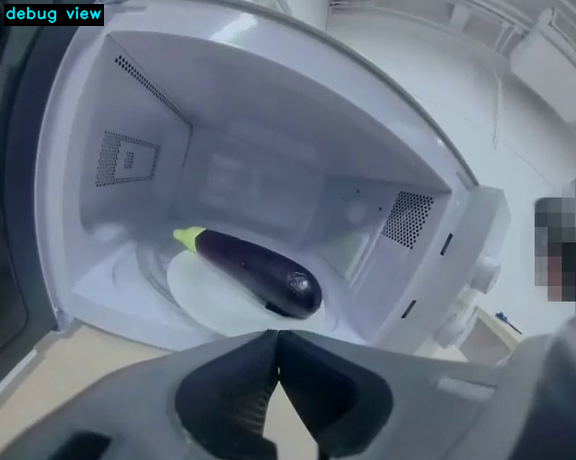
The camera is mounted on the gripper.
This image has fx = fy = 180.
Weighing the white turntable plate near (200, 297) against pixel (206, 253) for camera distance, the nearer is the white turntable plate near (200, 297).
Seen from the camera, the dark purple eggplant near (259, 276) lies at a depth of five inches.
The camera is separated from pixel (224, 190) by fourteen inches.
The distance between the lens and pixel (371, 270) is eight inches.
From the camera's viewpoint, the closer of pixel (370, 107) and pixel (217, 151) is pixel (370, 107).
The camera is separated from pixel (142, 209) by eight inches.
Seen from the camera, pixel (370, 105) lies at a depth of four inches.
